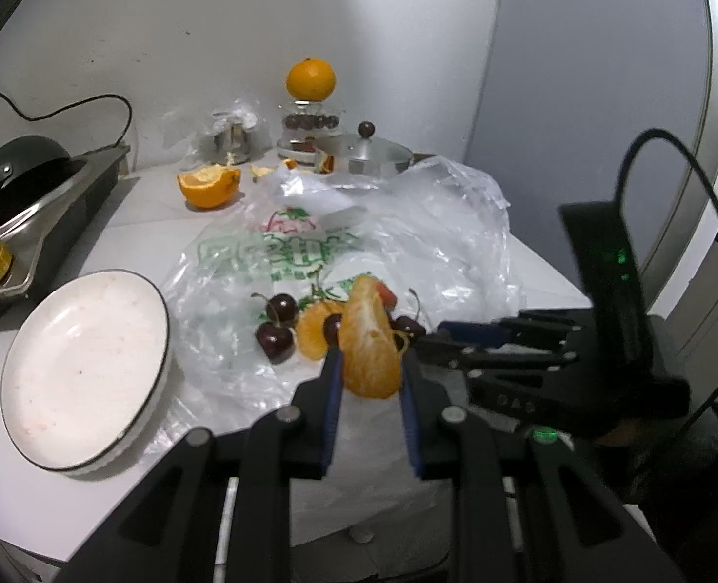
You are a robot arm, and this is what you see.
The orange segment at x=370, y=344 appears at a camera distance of 107 millimetres.
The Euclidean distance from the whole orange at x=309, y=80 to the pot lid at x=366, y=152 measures 195 millimetres.
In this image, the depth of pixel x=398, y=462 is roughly 160 millimetres.
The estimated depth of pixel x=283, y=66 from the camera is 508 millimetres.
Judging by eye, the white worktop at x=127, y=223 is 328 millimetres from the camera.
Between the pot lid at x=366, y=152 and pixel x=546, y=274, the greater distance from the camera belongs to the pot lid at x=366, y=152.
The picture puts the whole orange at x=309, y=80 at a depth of 437 millimetres.
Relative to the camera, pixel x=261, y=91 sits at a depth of 529 millimetres.
